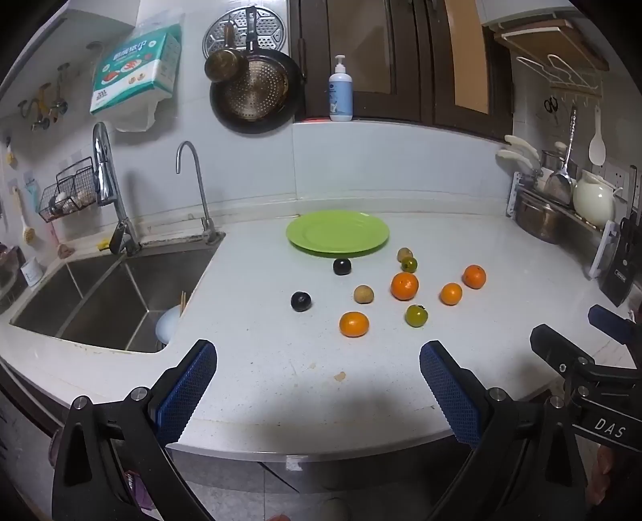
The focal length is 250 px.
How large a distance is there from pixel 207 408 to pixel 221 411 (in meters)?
0.017

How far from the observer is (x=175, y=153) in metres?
0.529

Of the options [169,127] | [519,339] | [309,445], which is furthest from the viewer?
[169,127]

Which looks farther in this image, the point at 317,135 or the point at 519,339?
the point at 317,135

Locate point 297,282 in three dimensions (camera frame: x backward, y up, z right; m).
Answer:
(-0.397, -0.017, -0.034)

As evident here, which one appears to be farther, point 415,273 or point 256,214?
point 256,214

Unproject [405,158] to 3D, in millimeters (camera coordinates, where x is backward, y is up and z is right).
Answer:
(-584, 306, 234)

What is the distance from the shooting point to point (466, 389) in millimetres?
68

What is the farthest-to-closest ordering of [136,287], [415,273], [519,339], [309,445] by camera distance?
[136,287] → [415,273] → [519,339] → [309,445]

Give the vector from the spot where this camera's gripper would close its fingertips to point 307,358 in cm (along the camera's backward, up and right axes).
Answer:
(-14.0, -6.4, -1.2)

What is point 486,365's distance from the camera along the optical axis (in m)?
0.232

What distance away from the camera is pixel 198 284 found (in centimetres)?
40.2

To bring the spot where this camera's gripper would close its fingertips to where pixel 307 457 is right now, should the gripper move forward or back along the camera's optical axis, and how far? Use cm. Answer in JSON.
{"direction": "forward", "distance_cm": 4.7}

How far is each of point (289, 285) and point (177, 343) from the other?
0.636ft

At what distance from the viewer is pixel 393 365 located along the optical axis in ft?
0.834

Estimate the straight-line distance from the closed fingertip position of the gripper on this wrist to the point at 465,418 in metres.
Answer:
0.086

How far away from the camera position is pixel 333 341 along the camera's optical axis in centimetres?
28.9

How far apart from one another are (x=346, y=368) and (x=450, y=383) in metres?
0.191

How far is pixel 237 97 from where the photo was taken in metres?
0.440

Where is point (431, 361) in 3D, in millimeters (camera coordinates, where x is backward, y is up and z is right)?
(-95, -39, 50)

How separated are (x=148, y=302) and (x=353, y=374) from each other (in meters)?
0.678

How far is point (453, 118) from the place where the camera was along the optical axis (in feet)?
1.864

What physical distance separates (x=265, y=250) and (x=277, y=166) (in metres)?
0.241

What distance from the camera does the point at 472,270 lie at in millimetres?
351

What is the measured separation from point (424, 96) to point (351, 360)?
2.377 feet

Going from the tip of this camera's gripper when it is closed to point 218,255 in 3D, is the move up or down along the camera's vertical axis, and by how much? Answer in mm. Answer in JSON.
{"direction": "up", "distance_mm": 70}

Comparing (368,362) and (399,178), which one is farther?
(399,178)
